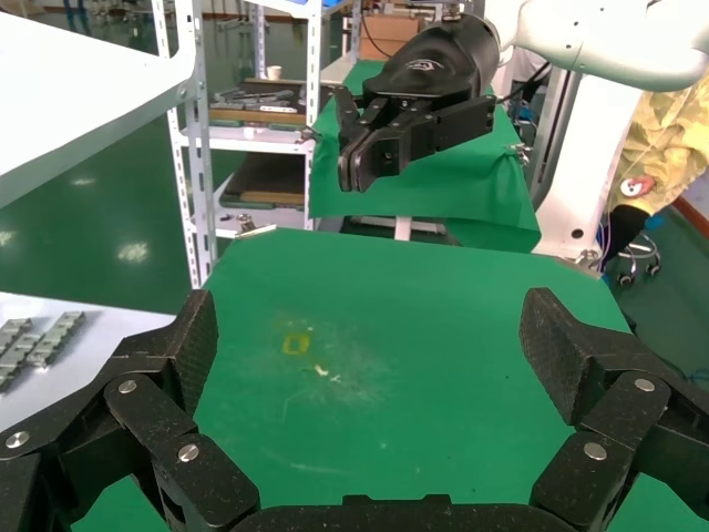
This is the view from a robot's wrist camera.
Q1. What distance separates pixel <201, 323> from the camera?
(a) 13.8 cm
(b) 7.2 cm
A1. (a)

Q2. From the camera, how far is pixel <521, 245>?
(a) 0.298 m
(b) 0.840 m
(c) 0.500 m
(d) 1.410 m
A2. (d)

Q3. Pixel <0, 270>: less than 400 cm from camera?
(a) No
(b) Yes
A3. (b)

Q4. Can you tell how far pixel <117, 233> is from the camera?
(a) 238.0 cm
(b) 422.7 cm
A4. (a)

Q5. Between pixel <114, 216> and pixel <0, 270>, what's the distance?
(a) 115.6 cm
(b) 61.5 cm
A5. (b)

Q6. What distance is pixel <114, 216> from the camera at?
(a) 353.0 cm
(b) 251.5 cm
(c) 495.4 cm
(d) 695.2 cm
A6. (b)

